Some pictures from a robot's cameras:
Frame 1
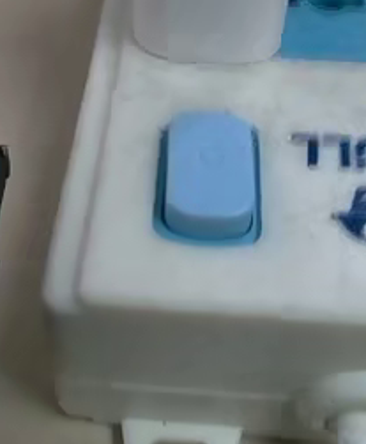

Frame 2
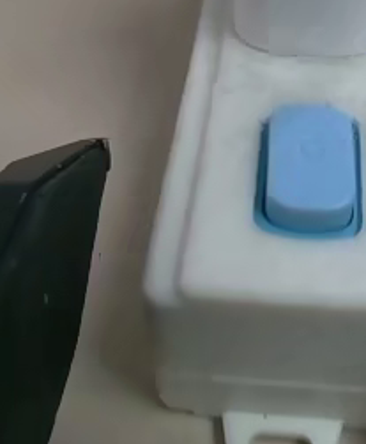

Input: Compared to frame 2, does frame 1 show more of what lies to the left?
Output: no
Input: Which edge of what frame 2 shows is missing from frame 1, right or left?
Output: left
